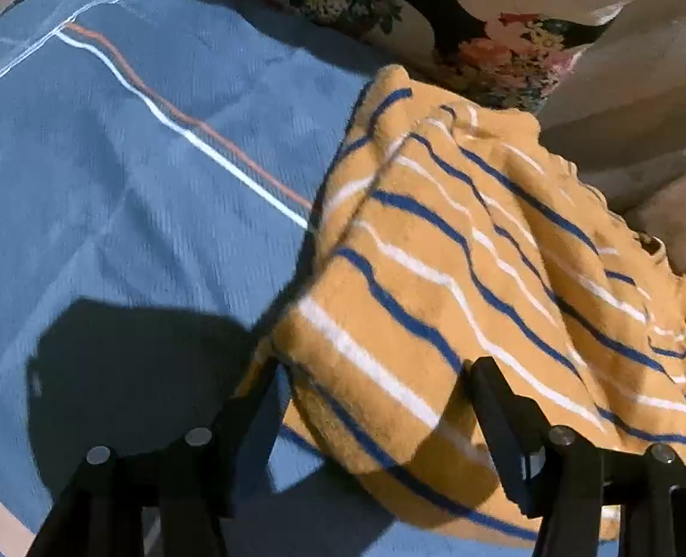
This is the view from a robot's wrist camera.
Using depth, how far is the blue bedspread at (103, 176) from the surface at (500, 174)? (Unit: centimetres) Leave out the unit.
19.4
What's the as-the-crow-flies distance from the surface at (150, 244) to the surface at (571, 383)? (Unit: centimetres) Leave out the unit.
18.6
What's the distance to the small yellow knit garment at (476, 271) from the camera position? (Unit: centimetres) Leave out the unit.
13.9
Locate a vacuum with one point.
not in view
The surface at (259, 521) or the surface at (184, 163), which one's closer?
surface at (259, 521)
